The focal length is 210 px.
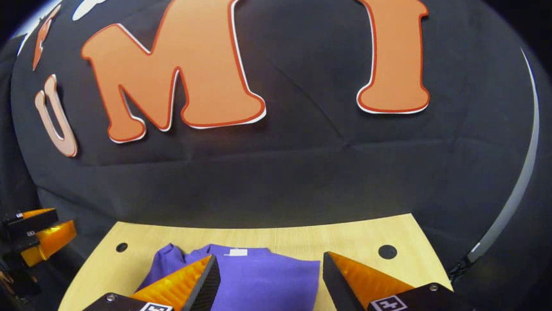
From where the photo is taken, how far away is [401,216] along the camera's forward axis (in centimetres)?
55.4

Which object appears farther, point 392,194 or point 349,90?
point 392,194

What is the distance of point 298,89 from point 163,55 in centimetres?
23.6

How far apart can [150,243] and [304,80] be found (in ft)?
2.248

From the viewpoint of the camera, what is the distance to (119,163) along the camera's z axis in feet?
1.373

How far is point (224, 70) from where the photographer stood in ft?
0.974

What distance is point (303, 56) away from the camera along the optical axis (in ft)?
0.945

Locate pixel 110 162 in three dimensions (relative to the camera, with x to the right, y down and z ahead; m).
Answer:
(-0.426, 0.008, 0.416)

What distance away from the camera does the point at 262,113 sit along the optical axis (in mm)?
346

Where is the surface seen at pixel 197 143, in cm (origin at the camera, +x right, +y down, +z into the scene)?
(-15.1, -2.9, 38.4)

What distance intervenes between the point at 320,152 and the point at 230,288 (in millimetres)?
402

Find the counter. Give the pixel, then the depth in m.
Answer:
(364, 240), 0.498 m

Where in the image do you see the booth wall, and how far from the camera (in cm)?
(300, 175), 44.2 cm

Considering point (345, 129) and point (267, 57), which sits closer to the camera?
point (267, 57)

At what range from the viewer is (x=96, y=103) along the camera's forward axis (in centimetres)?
31.1

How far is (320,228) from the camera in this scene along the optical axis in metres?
0.570

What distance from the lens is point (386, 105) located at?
1.094ft

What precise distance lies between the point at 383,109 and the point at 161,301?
41.4cm
